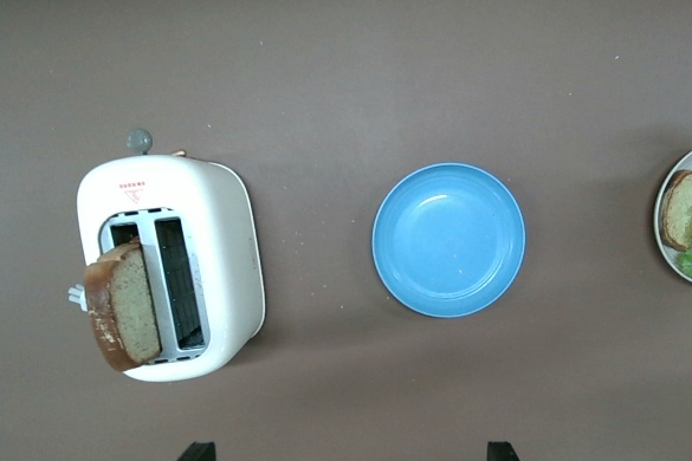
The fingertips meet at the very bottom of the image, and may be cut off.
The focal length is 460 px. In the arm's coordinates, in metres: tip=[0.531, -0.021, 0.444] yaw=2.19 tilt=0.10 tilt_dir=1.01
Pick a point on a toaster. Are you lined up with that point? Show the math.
Toaster: at (187, 208)
Going straight down, the gripper lands at: (361, 263)
Offset right in the image ≈ -0.161 m
Offset up in the image ≈ 0.082 m
Image right, in the arm's axes = (cos(yaw), sin(yaw)) = (cos(2.19), sin(2.19)) = (-0.580, 0.814)
Image up, in the arm's axes = (-sin(yaw), cos(yaw)) = (-0.814, -0.580)
Move = offset right × image right + offset up × image up = -0.161 × (-0.580, 0.814) + 0.082 × (-0.814, -0.580) = (0.027, -0.179) m
New position = tip + move = (0.531, -0.021) + (0.027, -0.179) = (0.558, -0.200) m
Distance to move = √(0.027² + (-0.179)²) = 0.181 m
Lined up (within 0.02 m)? 0.181 ≥ 0.02, so no
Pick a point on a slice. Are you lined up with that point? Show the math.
Slice: at (116, 285)
Going straight down, the gripper lands at: (361, 263)
Offset right in the image ≈ -0.205 m
Offset up in the image ≈ 0.021 m (measured in the arm's xy plane; from this camera angle, the point appears below the landing spot)
Image right, in the arm's axes = (cos(yaw), sin(yaw)) = (cos(2.19), sin(2.19)) = (-0.580, 0.814)
Image up, in the arm's axes = (-sin(yaw), cos(yaw)) = (-0.814, -0.580)
Move = offset right × image right + offset up × image up = -0.205 × (-0.580, 0.814) + 0.021 × (-0.814, -0.580) = (0.102, -0.179) m
New position = tip + move = (0.531, -0.021) + (0.102, -0.179) = (0.633, -0.200) m
Distance to move = √(0.102² + (-0.179)²) = 0.206 m
Lined up (within 0.02 m)? 0.206 ≥ 0.02, so no
